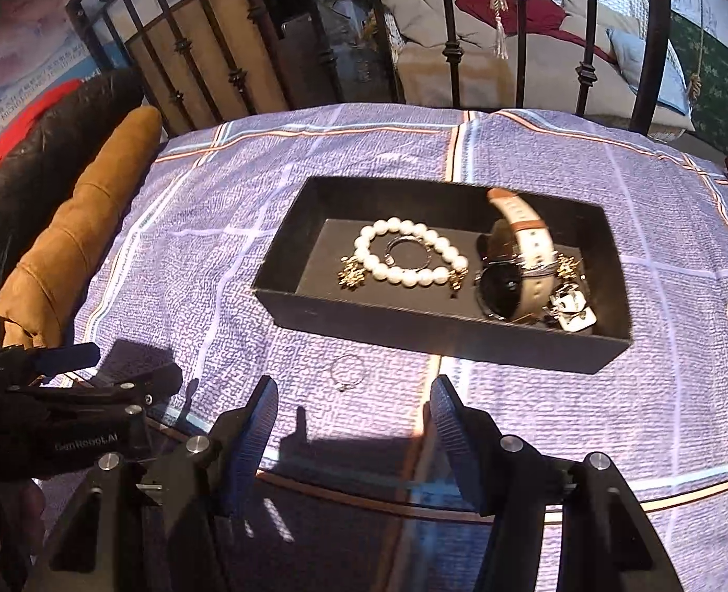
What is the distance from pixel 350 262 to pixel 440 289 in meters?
0.059

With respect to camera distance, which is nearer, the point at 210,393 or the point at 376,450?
the point at 376,450

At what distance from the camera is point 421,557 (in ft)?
0.366

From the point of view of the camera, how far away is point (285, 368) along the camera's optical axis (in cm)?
17.9

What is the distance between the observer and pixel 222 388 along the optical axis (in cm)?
17.5

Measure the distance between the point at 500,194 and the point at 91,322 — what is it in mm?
355

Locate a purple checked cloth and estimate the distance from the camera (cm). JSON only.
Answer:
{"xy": [536, 404], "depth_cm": 14.5}

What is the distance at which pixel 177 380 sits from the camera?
157mm

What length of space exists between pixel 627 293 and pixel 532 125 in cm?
21.7

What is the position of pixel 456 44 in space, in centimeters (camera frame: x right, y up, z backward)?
(15.1, 39.6, -37.7)

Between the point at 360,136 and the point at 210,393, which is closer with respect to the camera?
the point at 210,393

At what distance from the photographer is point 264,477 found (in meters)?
0.144

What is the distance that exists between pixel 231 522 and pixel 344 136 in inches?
13.19

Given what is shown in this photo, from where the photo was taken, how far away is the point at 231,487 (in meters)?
0.066

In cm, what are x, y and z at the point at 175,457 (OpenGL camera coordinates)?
(-4.9, -4.2, -6.5)

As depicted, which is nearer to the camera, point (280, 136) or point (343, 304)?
point (343, 304)

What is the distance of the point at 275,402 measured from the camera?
4.49 inches

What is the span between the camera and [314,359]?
180 millimetres
